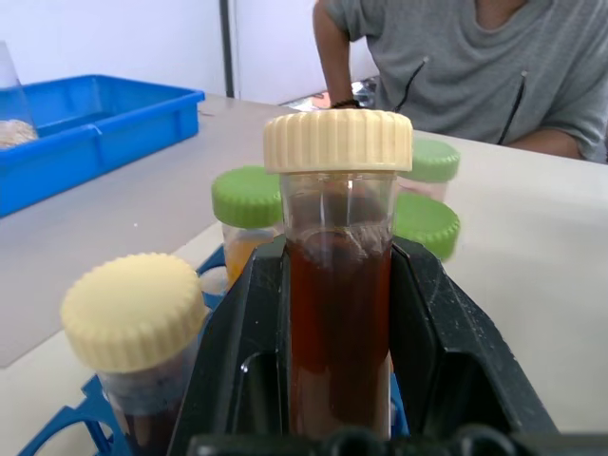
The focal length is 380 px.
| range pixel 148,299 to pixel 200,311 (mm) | 14 |
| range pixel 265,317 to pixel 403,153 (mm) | 42 |
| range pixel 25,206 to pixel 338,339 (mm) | 380 |
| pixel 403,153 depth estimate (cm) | 7.5 |
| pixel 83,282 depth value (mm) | 101 |
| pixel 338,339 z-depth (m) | 0.079 |
